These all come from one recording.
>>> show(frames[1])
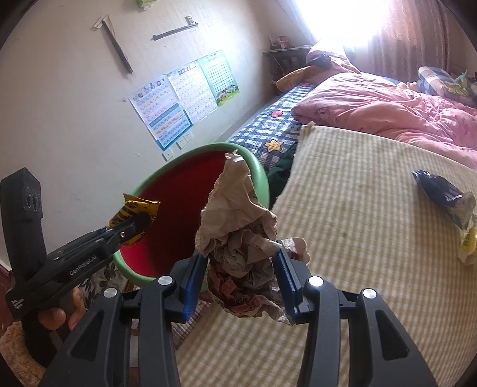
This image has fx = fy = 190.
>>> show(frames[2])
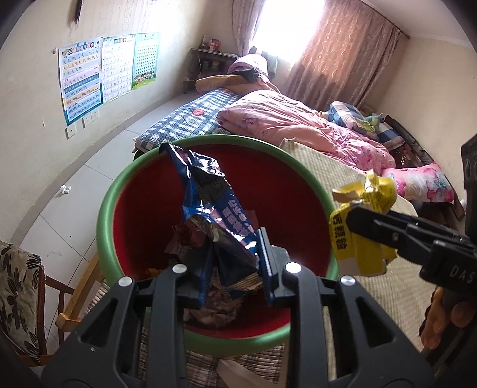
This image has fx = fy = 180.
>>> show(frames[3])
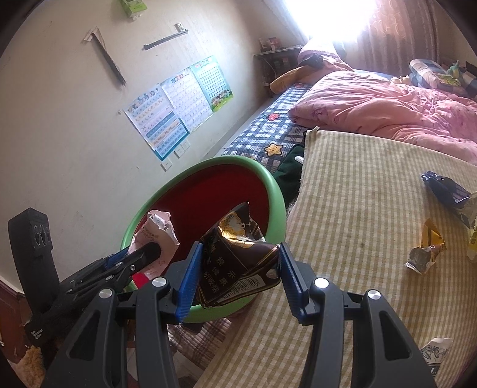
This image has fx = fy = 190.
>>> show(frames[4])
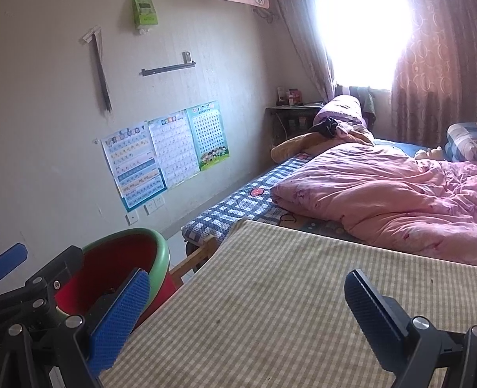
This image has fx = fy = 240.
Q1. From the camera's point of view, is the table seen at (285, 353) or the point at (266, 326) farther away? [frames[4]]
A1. the point at (266, 326)

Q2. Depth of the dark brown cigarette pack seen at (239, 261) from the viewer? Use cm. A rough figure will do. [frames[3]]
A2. 10 centimeters

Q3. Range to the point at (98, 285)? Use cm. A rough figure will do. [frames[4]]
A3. 43 centimeters

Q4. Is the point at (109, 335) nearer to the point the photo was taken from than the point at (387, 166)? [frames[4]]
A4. yes

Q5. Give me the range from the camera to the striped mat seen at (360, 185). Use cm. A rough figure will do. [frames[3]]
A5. 22 centimeters

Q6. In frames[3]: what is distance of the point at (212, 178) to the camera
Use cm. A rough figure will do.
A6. 31 centimeters

